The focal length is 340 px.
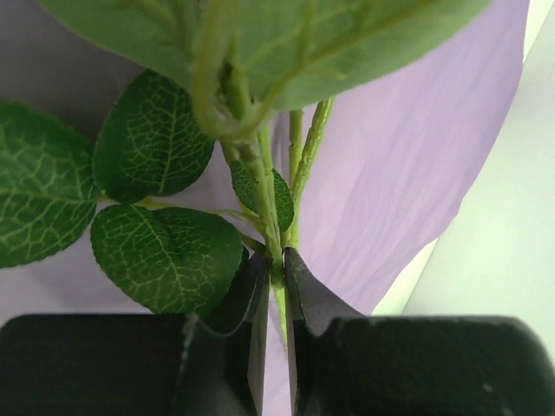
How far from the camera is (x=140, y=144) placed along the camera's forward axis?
7.4 centimetres

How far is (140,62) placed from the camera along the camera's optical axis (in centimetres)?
6.1

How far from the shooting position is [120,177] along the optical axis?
0.074 m

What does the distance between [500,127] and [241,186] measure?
1.294ft

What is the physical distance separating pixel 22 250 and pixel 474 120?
346 millimetres

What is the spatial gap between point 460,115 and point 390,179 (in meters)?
0.099

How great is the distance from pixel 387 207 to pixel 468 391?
244 mm

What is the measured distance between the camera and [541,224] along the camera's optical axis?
458 mm

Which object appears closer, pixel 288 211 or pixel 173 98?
pixel 173 98

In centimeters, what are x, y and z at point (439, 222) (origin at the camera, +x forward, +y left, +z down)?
(37.0, -17.4, 1.0)

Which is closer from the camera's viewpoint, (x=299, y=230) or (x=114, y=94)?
(x=114, y=94)

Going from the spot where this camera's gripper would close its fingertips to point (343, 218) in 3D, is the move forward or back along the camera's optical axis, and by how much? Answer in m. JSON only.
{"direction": "forward", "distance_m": 0.065}

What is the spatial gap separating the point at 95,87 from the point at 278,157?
0.074 meters

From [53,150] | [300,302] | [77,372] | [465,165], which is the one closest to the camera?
[77,372]

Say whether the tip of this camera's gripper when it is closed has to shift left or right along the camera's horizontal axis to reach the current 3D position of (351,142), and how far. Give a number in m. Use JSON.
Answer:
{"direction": "right", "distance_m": 0.038}

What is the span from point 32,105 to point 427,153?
25.5cm

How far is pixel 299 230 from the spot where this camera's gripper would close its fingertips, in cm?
3.3

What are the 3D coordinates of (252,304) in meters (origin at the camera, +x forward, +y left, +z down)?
(0.085, 0.007, 0.023)

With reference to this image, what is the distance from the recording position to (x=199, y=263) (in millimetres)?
74

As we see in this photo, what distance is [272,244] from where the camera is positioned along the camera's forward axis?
12.4 cm

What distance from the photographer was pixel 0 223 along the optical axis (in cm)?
6.4

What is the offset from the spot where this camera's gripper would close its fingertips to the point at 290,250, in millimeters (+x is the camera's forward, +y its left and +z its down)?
(-14, -6, -3)

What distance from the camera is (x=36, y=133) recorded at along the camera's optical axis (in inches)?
2.45

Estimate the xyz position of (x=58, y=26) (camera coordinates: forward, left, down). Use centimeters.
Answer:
(6.7, 4.4, -3.7)

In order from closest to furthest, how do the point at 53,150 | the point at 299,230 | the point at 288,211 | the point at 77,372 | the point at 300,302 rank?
1. the point at 77,372
2. the point at 53,150
3. the point at 300,302
4. the point at 288,211
5. the point at 299,230

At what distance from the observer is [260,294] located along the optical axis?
101mm

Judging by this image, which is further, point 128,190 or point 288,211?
point 288,211
